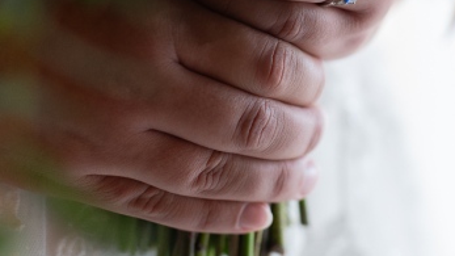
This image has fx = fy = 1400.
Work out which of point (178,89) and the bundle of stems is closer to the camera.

point (178,89)

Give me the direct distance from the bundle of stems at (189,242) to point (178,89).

10.9 centimeters

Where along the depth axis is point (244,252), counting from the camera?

56.9 centimeters

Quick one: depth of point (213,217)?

52.5 centimeters

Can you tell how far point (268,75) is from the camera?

49.9 centimeters

